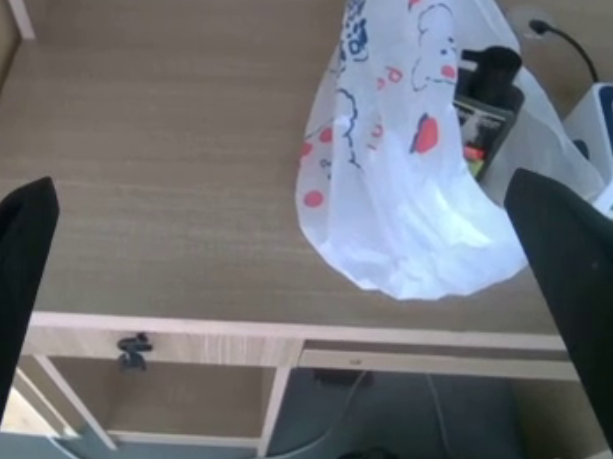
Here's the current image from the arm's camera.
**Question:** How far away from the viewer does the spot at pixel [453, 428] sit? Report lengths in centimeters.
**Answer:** approximately 116.3 centimeters

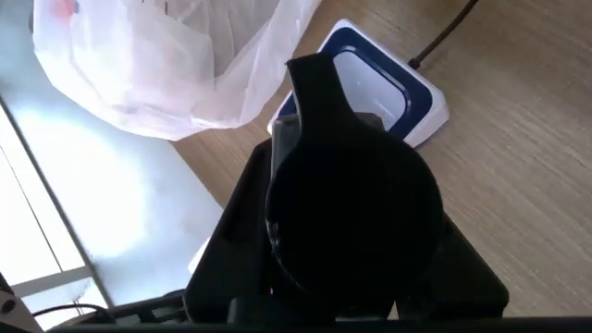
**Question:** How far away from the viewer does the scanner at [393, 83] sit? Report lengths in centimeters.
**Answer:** approximately 19.0 centimeters

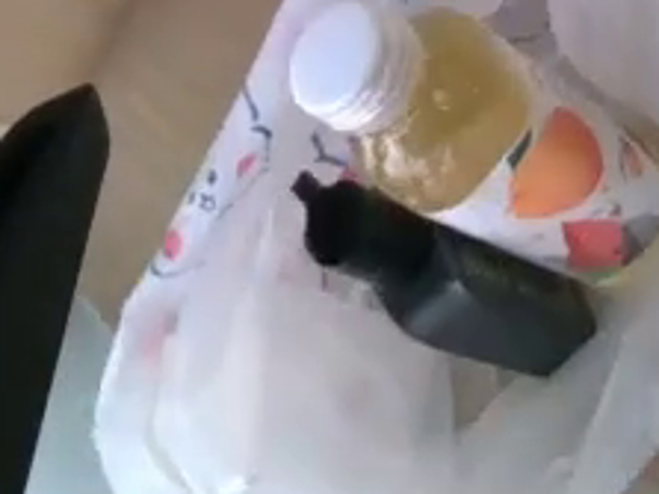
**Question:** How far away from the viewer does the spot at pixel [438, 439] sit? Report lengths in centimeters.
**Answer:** approximately 42.8 centimeters

